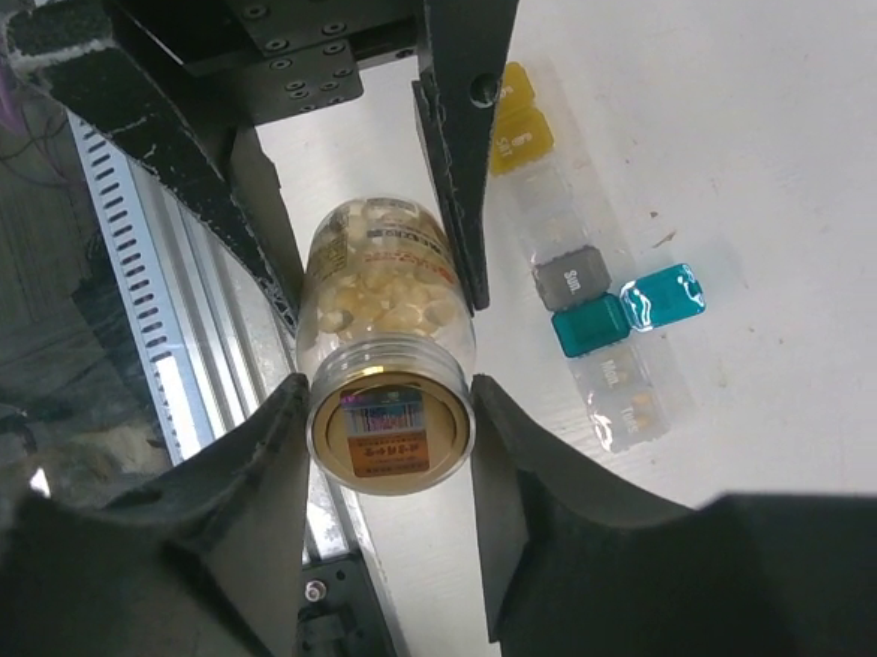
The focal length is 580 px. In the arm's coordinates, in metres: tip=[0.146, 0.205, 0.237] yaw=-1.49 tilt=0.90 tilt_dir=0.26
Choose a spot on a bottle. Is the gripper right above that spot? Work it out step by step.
Bottle: pixel (386, 334)
Where the gripper would land: (394, 385)
Error right in the picture ≈ 0.000 m
Error up in the picture ≈ 0.014 m
Picture right, in the arm's axes = (cos(yaw), sin(yaw)) = (cos(-1.49), sin(-1.49)) = (0.081, -0.997)
Picture up, in the arm's axes = (-sin(yaw), cos(yaw)) = (0.997, 0.081)
Move = error right × picture right + error up × picture up = 0.000 × (0.081, -0.997) + 0.014 × (0.997, 0.081) = (0.014, 0.001) m
Target = tip + move = (0.146, 0.205) + (0.014, 0.001) = (0.160, 0.206) m
Distance to move = √(0.014² + 0.001²) = 0.014 m
Lined up (within 0.02 m)? 0.014 < 0.02, so yes
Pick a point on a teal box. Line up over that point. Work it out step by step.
Teal box: pixel (593, 327)
Where the gripper would land: (394, 385)
Error right in the picture ≈ 0.067 m
Error up in the picture ≈ 0.013 m
Picture right, in the arm's axes = (cos(yaw), sin(yaw)) = (cos(-1.49), sin(-1.49)) = (0.081, -0.997)
Picture up, in the arm's axes = (-sin(yaw), cos(yaw)) = (0.997, 0.081)
Move = error right × picture right + error up × picture up = 0.067 × (0.081, -0.997) + 0.013 × (0.997, 0.081) = (0.018, -0.066) m
Target = tip + move = (0.146, 0.205) + (0.018, -0.066) = (0.164, 0.139) m
Distance to move = √(0.018² + (-0.066)²) = 0.068 m
Lined up to begin with (within 0.02 m)? 0.068 ≥ 0.02, so no
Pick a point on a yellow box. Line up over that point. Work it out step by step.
Yellow box: pixel (523, 141)
Where the gripper would land: (394, 385)
Error right in the picture ≈ 0.029 m
Error up in the picture ≈ 0.119 m
Picture right, in the arm's axes = (cos(yaw), sin(yaw)) = (cos(-1.49), sin(-1.49)) = (0.081, -0.997)
Picture up, in the arm's axes = (-sin(yaw), cos(yaw)) = (0.997, 0.081)
Move = error right × picture right + error up × picture up = 0.029 × (0.081, -0.997) + 0.119 × (0.997, 0.081) = (0.121, -0.019) m
Target = tip + move = (0.146, 0.205) + (0.121, -0.019) = (0.267, 0.186) m
Distance to move = √(0.121² + (-0.019)²) = 0.122 m
Lined up to begin with (within 0.02 m)? 0.122 ≥ 0.02, so no
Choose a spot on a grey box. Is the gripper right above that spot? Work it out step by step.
Grey box: pixel (572, 279)
Where the gripper would land: (394, 385)
Error right in the picture ≈ 0.056 m
Error up in the picture ≈ 0.040 m
Picture right, in the arm's axes = (cos(yaw), sin(yaw)) = (cos(-1.49), sin(-1.49)) = (0.081, -0.997)
Picture up, in the arm's axes = (-sin(yaw), cos(yaw)) = (0.997, 0.081)
Move = error right × picture right + error up × picture up = 0.056 × (0.081, -0.997) + 0.040 × (0.997, 0.081) = (0.044, -0.053) m
Target = tip + move = (0.146, 0.205) + (0.044, -0.053) = (0.190, 0.152) m
Distance to move = √(0.044² + (-0.053)²) = 0.069 m
Lined up (within 0.02 m)? 0.069 ≥ 0.02, so no
